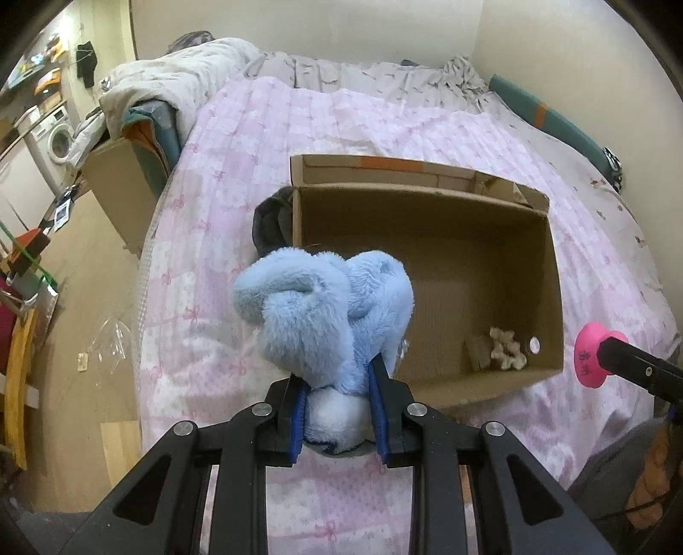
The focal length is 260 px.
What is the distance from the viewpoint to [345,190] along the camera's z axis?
206mm

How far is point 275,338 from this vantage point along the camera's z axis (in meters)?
0.083

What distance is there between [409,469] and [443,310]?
0.616 ft

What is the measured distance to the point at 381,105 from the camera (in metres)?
0.672

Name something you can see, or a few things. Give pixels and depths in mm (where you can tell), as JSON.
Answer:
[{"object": "bedspread", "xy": [213, 256], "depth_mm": 322}, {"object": "open cardboard box", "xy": [551, 273], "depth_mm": 226}, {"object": "pink toy", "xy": [589, 363]}, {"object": "fluffy blue plush toy", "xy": [324, 308], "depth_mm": 83}, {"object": "dark cloth", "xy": [268, 222], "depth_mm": 317}]

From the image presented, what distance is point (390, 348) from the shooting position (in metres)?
0.112

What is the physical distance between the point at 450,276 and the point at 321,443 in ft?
0.906

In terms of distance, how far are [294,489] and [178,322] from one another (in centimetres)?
22.8

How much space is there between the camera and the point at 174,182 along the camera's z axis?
35.9cm

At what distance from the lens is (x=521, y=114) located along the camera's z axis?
34.44 inches

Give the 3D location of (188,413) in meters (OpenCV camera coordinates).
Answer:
(-0.159, 0.132, 0.225)

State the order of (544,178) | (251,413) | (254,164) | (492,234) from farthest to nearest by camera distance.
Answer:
(544,178) → (254,164) → (492,234) → (251,413)

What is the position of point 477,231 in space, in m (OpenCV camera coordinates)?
(0.172, -0.073, 0.287)

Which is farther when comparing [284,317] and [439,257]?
[439,257]

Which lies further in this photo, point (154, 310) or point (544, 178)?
point (544, 178)

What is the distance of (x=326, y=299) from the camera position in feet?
0.275

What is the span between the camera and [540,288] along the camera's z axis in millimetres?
245

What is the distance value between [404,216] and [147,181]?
0.499 metres
